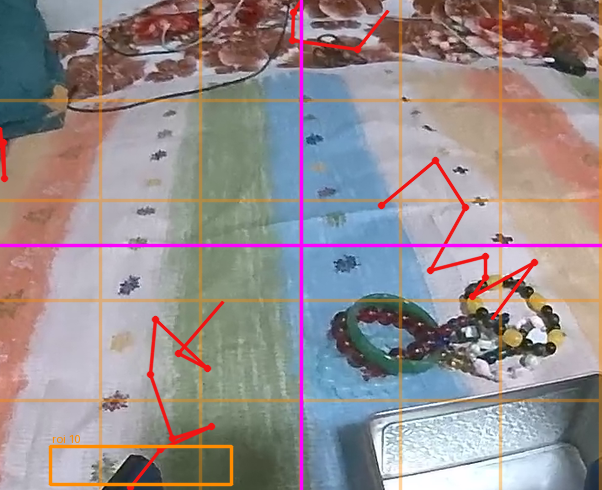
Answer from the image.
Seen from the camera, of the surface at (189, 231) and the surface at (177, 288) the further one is the surface at (189, 231).
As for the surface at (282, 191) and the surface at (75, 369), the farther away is the surface at (282, 191).
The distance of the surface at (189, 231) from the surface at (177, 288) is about eight centimetres.
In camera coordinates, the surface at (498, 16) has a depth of ninety-three centimetres.
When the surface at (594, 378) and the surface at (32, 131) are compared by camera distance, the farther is the surface at (32, 131).
